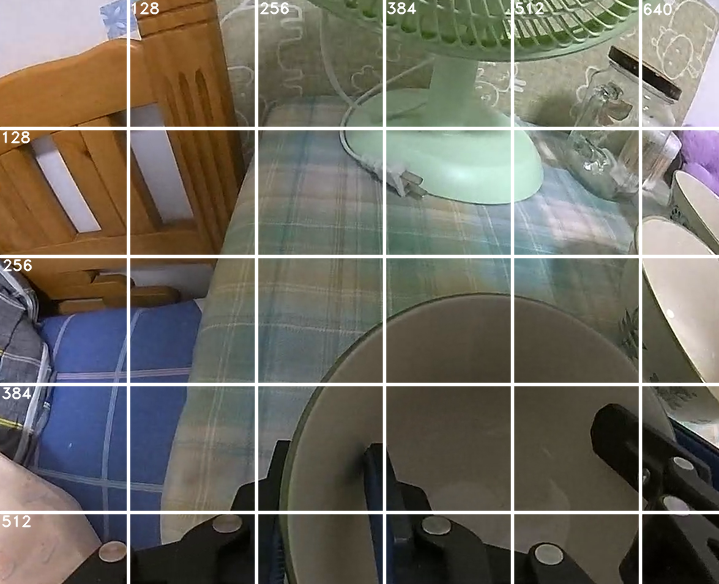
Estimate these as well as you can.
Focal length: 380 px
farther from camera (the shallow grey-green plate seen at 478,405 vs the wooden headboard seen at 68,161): The wooden headboard.
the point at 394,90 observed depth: 0.328 m.
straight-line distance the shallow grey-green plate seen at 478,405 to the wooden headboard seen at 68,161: 0.514 m.
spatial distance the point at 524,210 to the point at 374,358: 0.214 m.
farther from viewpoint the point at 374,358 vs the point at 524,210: The point at 524,210.
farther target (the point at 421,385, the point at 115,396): The point at 115,396.
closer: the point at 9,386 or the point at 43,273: The point at 9,386.
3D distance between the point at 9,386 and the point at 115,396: 0.190 m.
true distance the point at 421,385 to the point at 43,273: 0.706 m.
